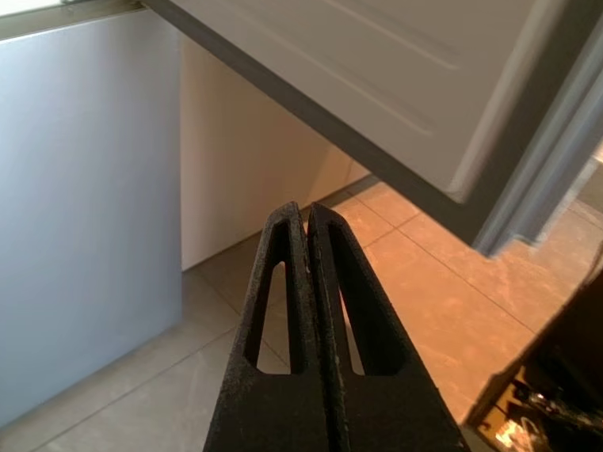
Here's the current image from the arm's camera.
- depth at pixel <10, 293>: 30.2 inches.
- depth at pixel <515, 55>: 14.0 inches.
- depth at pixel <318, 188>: 56.0 inches.
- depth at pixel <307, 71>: 19.5 inches.
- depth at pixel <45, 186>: 27.8 inches.
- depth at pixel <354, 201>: 64.4 inches.
